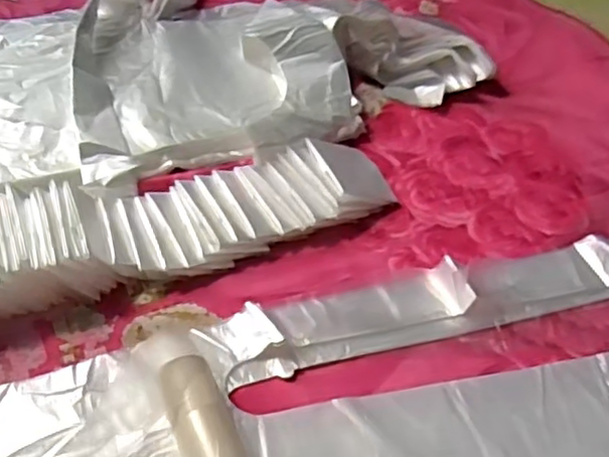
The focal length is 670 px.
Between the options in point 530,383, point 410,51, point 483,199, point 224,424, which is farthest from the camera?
point 410,51

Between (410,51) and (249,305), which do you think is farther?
(410,51)

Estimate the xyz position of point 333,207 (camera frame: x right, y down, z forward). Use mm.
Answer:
(22, -17, 583)

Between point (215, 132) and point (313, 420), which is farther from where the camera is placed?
point (215, 132)

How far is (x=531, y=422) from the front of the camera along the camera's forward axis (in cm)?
48.3

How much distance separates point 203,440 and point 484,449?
18.9 centimetres

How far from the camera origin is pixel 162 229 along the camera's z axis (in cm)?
54.3

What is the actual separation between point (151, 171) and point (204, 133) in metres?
0.07

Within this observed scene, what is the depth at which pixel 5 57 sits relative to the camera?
696 millimetres

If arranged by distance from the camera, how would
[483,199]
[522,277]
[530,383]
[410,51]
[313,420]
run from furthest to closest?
[410,51]
[483,199]
[522,277]
[530,383]
[313,420]

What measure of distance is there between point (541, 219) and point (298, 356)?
0.877 ft

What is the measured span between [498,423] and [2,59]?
592mm

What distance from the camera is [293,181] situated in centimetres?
60.0

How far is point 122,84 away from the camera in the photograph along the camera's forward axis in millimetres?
687

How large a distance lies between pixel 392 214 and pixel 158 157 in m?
0.22

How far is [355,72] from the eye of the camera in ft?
2.46

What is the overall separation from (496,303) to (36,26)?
0.56 meters

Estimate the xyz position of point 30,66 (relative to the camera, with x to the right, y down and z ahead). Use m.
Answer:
(-0.292, -0.172, 0.689)

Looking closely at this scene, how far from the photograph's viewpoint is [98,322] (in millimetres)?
495

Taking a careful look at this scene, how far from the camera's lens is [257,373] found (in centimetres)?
47.9

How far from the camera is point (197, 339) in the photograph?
0.49 m

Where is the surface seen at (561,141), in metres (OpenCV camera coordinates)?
(0.241, -0.082, 0.711)
